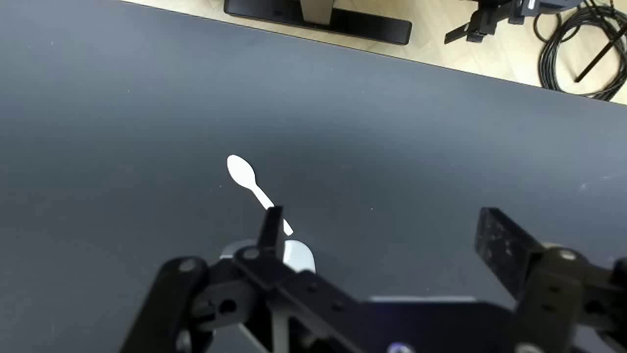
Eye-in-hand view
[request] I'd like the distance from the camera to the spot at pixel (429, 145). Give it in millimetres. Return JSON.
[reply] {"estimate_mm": 510}
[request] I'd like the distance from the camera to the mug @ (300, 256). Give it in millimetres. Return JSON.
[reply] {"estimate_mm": 528}
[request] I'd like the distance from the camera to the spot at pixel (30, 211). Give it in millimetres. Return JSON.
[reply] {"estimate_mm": 538}
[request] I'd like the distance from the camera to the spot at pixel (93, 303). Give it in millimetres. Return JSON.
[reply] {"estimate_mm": 573}
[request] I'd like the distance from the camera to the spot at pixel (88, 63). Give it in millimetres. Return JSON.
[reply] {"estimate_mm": 487}
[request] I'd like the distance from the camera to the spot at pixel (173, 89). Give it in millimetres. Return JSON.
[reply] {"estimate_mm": 494}
